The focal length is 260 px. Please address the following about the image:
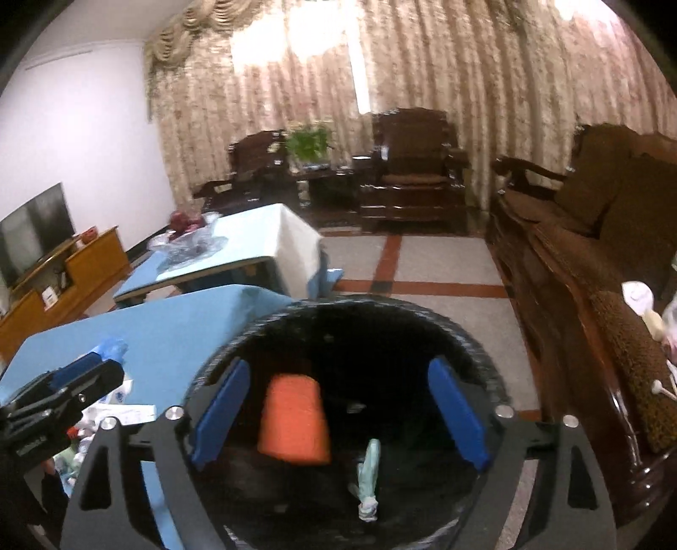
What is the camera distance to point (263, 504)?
0.204 m

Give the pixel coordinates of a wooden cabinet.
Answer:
(63, 270)

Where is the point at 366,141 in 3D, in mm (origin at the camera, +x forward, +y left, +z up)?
(2215, -264, 1419)

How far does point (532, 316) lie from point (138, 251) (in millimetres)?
4011

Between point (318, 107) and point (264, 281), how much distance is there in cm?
230.9

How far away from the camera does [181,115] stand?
8.043 feet

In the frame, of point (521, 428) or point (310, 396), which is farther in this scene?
point (310, 396)

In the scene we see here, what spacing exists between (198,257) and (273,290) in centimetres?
26.7

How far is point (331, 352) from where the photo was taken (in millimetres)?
359

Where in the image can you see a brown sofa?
(593, 253)

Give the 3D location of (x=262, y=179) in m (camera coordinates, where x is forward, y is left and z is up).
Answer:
(2.076, 0.670, 0.953)

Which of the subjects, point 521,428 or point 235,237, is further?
point 235,237

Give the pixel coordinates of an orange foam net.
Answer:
(293, 416)

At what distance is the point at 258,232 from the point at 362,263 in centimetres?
87.2

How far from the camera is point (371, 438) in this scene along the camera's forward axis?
1.204 feet

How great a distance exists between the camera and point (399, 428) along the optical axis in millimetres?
349

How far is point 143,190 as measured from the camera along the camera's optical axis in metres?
2.692

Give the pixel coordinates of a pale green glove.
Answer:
[369, 473]

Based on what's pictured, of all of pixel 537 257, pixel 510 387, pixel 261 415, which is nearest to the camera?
pixel 261 415

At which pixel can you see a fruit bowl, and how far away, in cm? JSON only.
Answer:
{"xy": [185, 224], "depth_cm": 67.6}

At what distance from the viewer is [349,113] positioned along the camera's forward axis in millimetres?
2093

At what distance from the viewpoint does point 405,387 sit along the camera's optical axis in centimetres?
33.4

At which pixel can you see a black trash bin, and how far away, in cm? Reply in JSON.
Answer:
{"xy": [486, 363], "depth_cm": 22.2}
